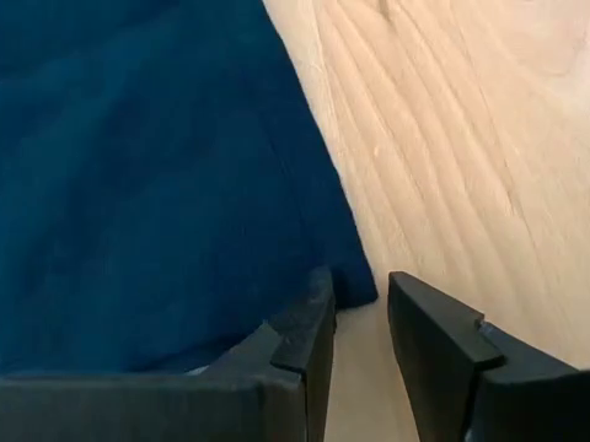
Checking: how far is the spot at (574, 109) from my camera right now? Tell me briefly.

About 0.119 m from the camera.

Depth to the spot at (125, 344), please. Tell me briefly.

It's roughly 0.115 m from the lens.

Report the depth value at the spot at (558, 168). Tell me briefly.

That's 0.114 m.

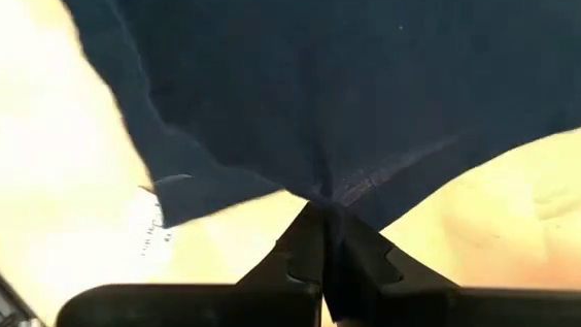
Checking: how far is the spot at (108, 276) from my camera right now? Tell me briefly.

About 0.253 m from the camera.

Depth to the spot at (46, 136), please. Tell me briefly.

It's roughly 0.213 m from the lens.

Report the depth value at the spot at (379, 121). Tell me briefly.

That's 0.171 m.

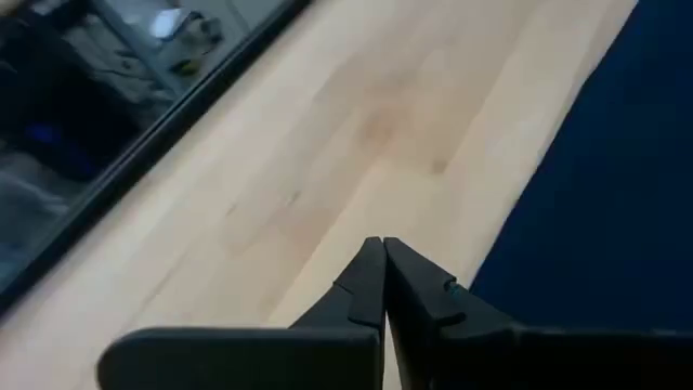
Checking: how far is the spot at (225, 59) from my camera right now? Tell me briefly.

About 0.374 m from the camera.

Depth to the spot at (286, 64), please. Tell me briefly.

It's roughly 0.357 m from the lens.

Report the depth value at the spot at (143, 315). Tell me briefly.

That's 0.231 m.

